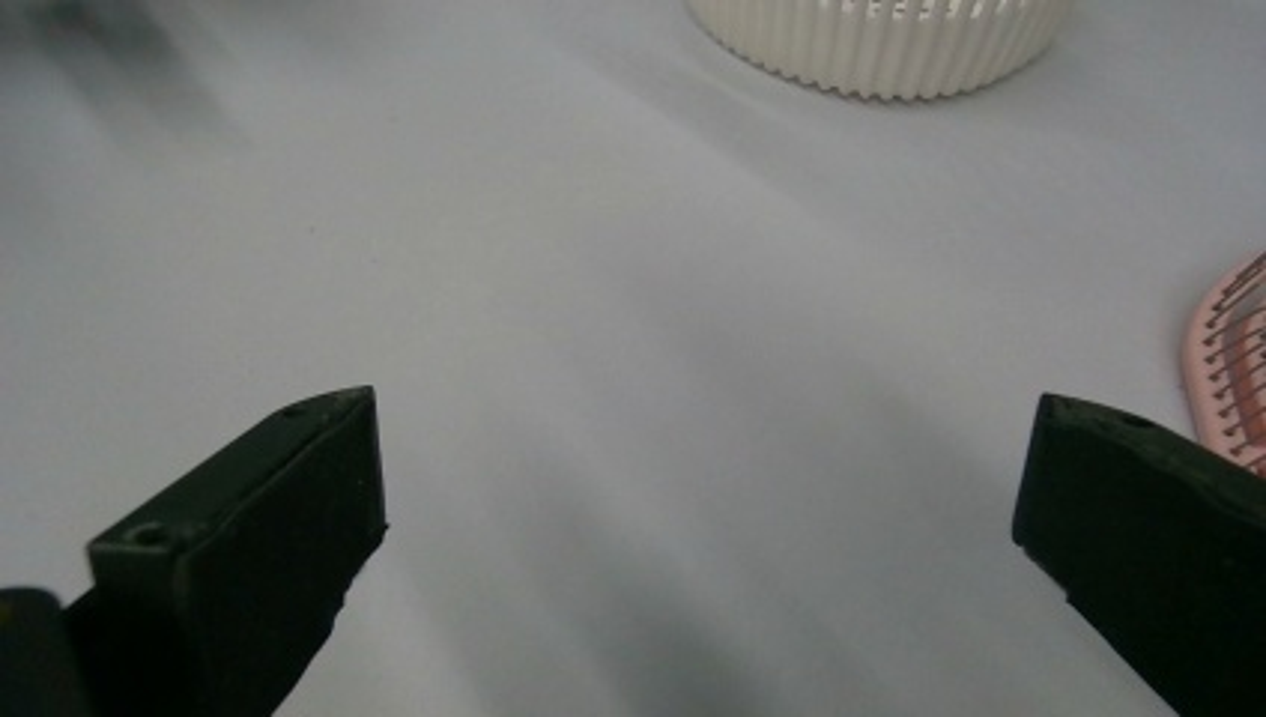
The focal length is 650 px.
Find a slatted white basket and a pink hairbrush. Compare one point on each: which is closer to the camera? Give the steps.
Slatted white basket: at (873, 49), depth ~ 21.0 cm
Pink hairbrush: at (1225, 348), depth ~ 15.4 cm
Comparison: 15.4 < 21.0
Closer to the camera: pink hairbrush
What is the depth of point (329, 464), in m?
0.076
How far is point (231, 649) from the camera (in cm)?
6.0
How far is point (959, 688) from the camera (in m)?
0.126
